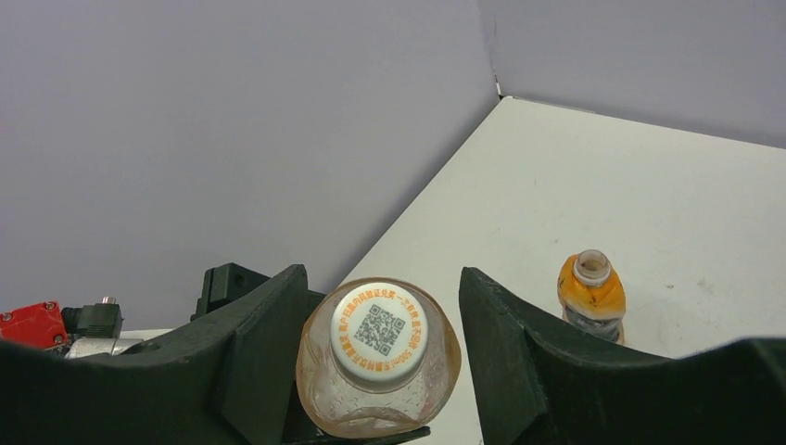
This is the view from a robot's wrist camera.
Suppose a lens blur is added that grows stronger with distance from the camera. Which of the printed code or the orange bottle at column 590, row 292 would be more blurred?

The orange bottle.

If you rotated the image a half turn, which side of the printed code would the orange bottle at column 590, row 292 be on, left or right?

Left.

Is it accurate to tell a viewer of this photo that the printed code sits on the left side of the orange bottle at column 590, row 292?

Yes.

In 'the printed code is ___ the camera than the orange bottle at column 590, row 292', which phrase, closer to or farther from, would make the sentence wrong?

Farther from.

